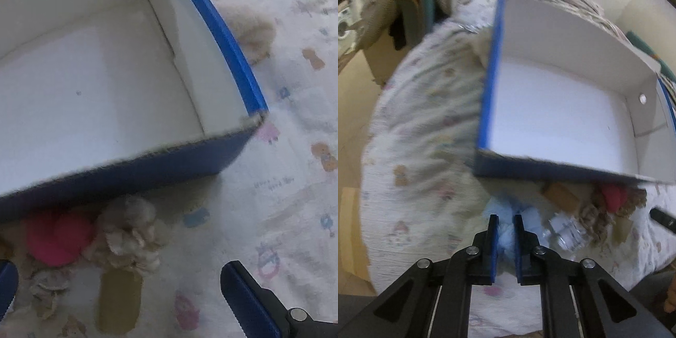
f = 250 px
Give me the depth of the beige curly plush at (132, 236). It's about 144 millimeters away.
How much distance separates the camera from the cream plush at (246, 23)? Around 186 millimeters.
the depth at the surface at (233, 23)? That's 186 millimeters.
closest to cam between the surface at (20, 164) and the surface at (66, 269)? Should be the surface at (66, 269).
